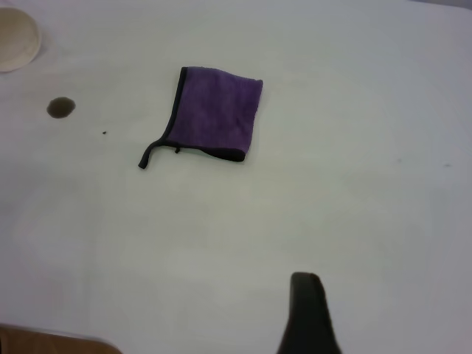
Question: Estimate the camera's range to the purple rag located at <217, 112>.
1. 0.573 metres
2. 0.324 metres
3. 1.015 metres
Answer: 1

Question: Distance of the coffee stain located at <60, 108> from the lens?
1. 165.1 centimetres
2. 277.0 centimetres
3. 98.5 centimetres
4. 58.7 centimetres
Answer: 4

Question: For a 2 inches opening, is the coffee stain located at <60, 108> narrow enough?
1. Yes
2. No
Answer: 1

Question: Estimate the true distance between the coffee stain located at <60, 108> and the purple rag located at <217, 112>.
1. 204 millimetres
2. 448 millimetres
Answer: 1

